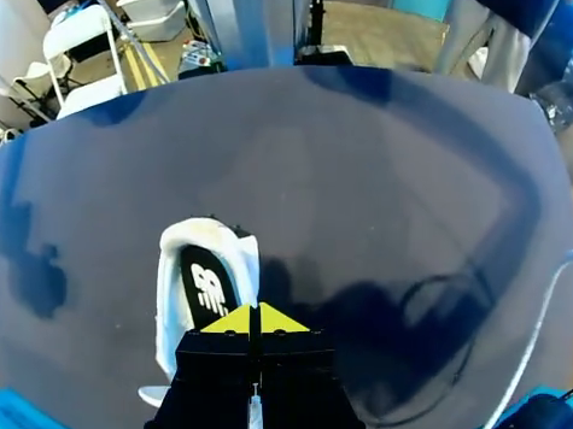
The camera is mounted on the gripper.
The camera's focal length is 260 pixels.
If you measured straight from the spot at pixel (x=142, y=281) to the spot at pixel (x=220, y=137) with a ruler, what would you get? It's about 22.4 cm.
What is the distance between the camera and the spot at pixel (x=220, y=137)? It's 33.9 cm away.
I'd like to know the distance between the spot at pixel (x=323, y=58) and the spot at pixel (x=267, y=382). About 110.9 cm.
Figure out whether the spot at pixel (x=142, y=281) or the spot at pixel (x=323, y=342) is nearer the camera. The spot at pixel (x=323, y=342) is in front.
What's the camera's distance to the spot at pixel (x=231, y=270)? Roughly 20.3 cm.
